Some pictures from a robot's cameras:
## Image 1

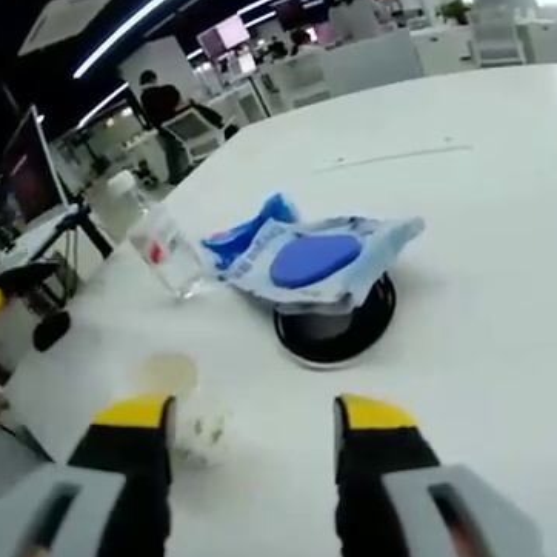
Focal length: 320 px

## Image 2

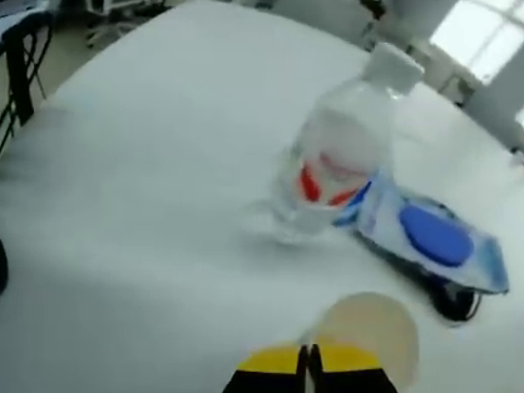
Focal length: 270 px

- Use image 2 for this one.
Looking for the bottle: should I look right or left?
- Right
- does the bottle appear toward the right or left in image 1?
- Left
